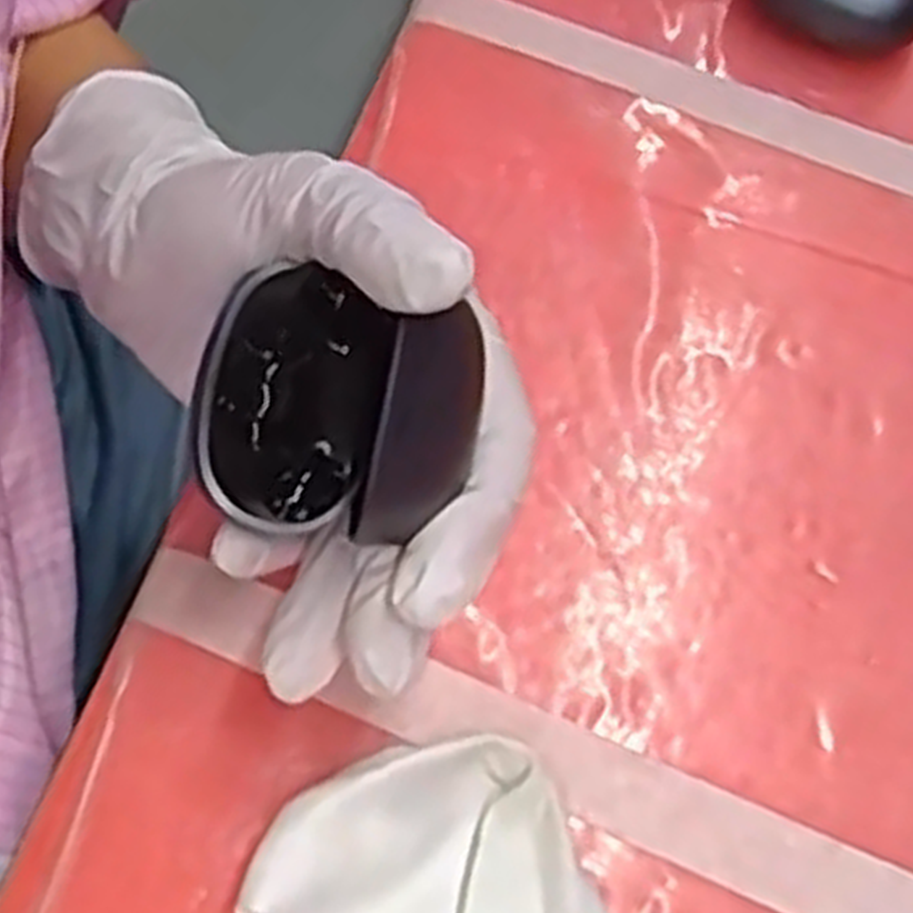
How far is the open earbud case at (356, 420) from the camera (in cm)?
26.5
